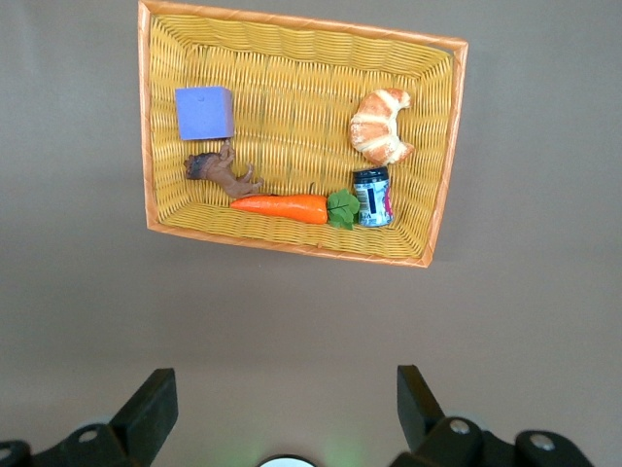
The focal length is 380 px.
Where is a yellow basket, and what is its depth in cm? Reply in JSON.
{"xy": [298, 75], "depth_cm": 51.2}
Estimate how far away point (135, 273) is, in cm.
59.2
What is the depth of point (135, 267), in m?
0.589
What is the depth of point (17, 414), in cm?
66.6
